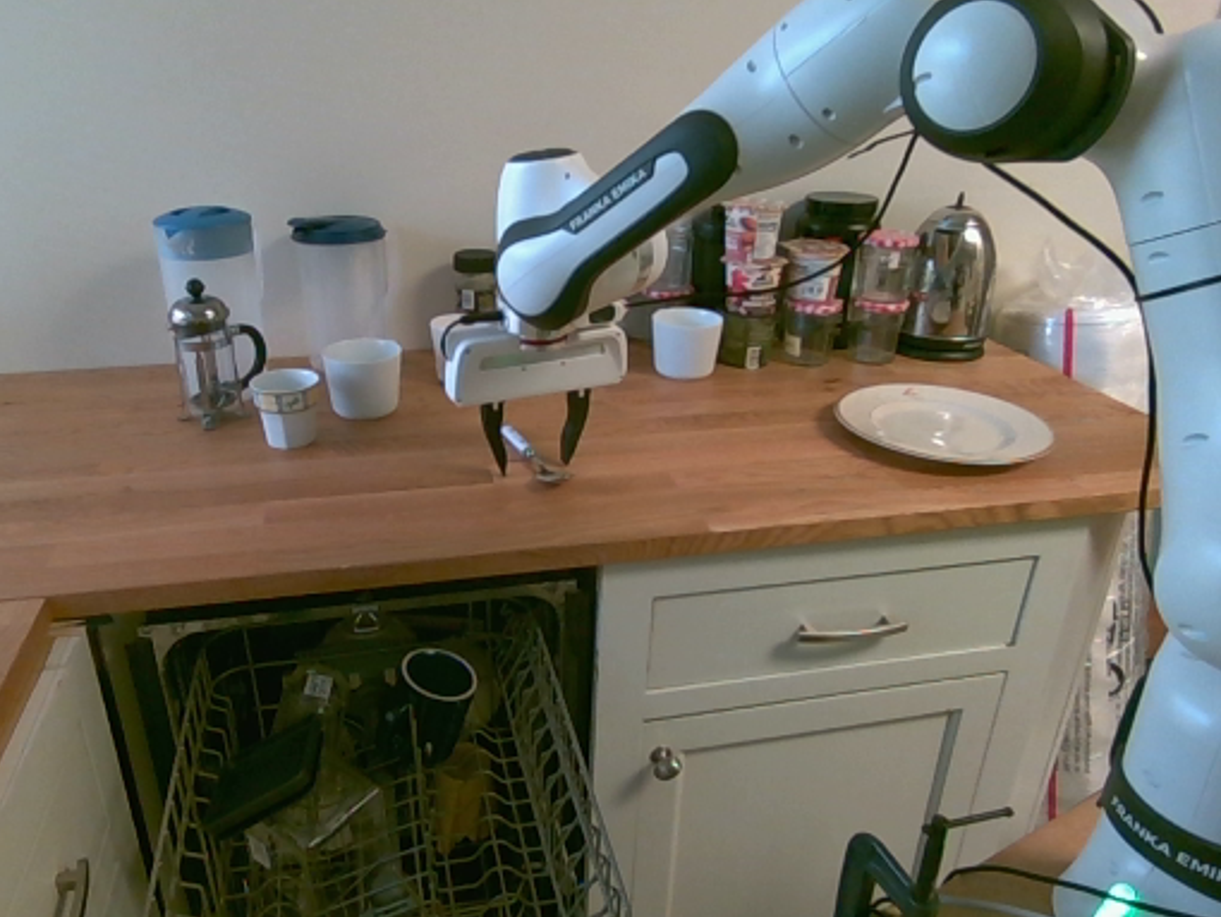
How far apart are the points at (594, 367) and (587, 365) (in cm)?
0.9
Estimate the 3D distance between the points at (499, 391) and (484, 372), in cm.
2.9
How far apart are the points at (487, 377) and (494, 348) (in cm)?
3.3
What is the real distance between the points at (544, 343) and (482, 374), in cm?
7.2
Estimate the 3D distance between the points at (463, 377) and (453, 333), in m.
0.045
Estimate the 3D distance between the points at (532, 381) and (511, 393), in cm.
2.6
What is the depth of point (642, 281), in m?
0.891
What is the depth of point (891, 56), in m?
0.632
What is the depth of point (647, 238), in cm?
76.1
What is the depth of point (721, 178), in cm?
71.1
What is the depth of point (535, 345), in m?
0.990
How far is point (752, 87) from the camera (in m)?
0.693
